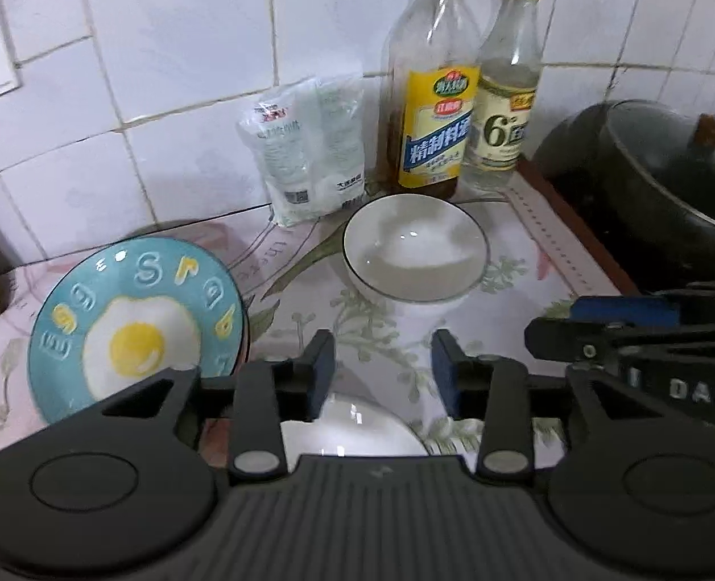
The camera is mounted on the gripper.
Let me know whether the spot at (673, 178) is farther from the camera than 0.22 m. True or false?

true

Estimate depth: the spot at (213, 277).

0.339 m

How far away does the spot at (226, 501) sit from the point where this was shot?

0.055 m

Which is closer to the camera if you compare the spot at (505, 178) and the spot at (540, 292)?

the spot at (540, 292)

Could you estimate how far the spot at (319, 304) is from the camera?

0.372 m

Distance of the spot at (273, 217) from the lens?

0.437 m

What is the true 3D distance from the spot at (505, 178) to the spot at (273, 217)?

0.264 m

I'm wondering how far the spot at (213, 277) is from the spot at (673, 178).

0.455 m

